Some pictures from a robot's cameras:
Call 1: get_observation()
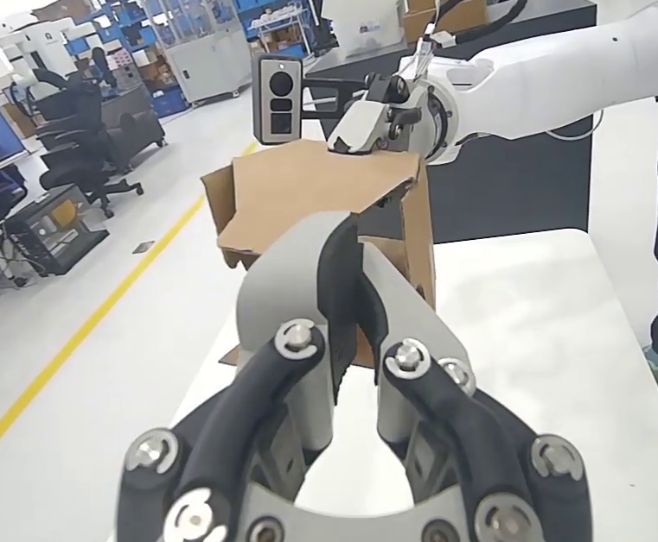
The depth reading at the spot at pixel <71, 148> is 3.6 m.
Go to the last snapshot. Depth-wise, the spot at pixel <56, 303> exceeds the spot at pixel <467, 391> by 2.4 m.
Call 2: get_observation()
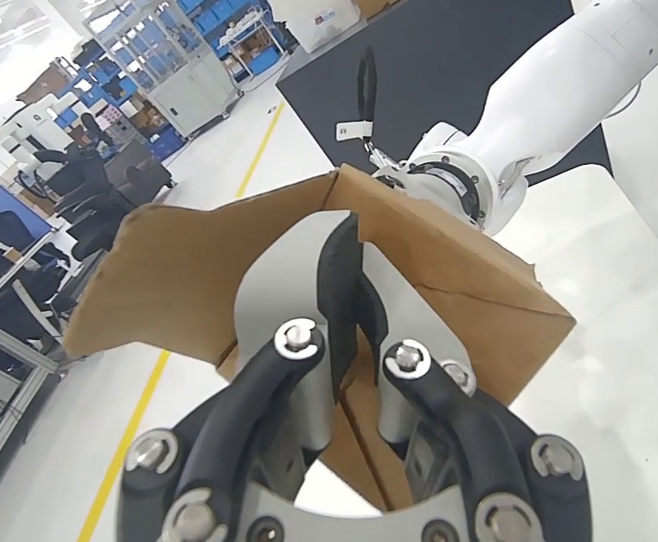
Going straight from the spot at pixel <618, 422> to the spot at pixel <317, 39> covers 1.1 m.
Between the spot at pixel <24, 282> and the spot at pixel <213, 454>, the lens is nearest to the spot at pixel <213, 454>.
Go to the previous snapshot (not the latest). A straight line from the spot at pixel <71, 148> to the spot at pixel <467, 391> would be 4.4 m long.
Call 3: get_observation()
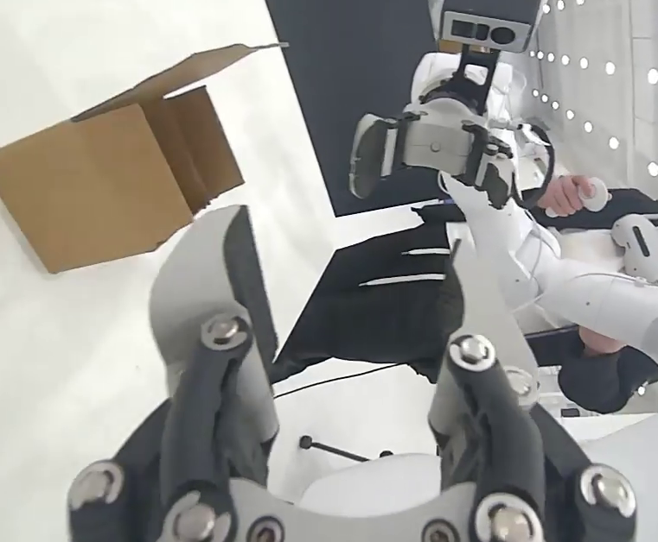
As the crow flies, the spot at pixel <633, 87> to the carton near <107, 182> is 8.3 m.
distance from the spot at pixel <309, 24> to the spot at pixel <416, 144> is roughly 1.0 m
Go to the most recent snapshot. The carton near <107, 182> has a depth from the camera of 0.2 m.
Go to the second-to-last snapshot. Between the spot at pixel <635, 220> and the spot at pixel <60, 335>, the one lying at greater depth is the spot at pixel <60, 335>.
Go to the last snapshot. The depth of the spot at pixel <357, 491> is 0.4 m.
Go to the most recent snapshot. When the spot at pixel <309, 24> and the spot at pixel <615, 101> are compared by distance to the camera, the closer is the spot at pixel <309, 24>.
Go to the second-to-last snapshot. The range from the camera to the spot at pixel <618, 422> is 0.4 m.
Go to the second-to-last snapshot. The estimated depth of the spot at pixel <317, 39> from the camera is 1.1 m.
